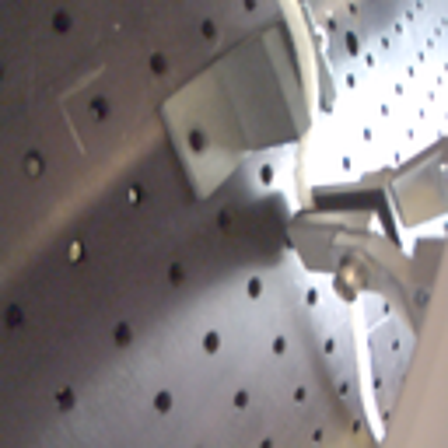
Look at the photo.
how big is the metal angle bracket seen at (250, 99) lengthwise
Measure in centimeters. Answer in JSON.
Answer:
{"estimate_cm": 4.5}
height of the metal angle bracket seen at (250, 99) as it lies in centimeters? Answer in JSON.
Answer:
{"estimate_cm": 2.9}
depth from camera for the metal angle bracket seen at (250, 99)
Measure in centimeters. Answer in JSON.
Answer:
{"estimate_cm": 12.7}
